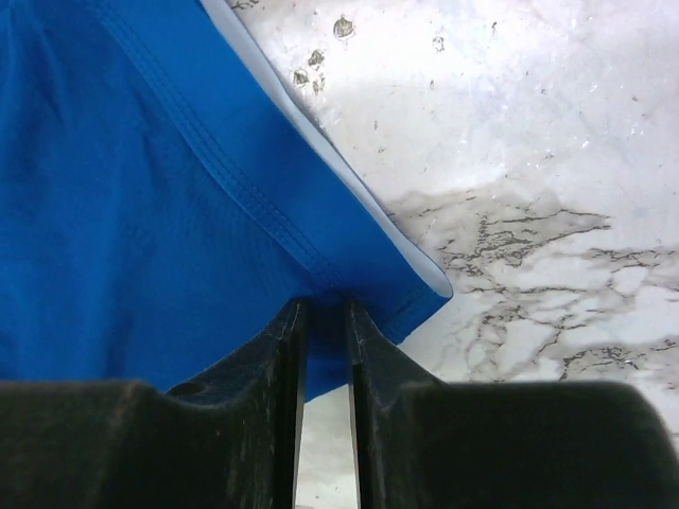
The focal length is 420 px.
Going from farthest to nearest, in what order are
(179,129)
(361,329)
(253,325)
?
1. (253,325)
2. (179,129)
3. (361,329)

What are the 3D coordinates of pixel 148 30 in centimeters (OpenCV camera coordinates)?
(-6.0, -7.0, 12.6)

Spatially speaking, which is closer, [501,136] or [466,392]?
[466,392]

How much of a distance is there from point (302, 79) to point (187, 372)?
122mm

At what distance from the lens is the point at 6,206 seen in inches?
6.05

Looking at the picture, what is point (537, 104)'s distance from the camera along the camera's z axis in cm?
12.1

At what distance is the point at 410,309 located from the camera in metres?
0.142

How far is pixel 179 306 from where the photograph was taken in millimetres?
160

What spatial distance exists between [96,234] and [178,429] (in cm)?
13.4

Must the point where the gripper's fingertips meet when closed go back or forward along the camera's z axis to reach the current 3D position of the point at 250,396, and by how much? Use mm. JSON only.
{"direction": "back", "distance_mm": 77}

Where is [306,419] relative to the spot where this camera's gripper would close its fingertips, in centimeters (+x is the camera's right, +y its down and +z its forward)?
(-1.0, 4.8, 2.5)

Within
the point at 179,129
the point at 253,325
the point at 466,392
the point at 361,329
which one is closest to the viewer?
the point at 466,392

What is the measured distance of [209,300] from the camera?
15.7 centimetres

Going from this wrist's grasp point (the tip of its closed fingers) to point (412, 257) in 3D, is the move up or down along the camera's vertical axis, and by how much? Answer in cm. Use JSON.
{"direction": "up", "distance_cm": 2.0}

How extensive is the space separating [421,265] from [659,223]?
0.242ft

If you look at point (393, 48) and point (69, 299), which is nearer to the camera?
point (393, 48)

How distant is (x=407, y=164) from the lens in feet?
0.437

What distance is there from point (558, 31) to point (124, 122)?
5.37 inches

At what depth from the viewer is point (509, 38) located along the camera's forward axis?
117mm

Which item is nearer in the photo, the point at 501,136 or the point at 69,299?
the point at 501,136

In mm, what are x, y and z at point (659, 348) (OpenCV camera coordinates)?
(108, 31, 140)

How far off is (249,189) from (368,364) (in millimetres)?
77

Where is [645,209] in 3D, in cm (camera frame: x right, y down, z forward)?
(9.3, -1.5, 12.6)

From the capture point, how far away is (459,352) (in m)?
0.152

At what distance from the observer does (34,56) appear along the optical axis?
133 millimetres

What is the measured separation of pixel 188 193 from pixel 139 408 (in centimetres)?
11.6

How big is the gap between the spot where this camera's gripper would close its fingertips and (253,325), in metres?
0.030
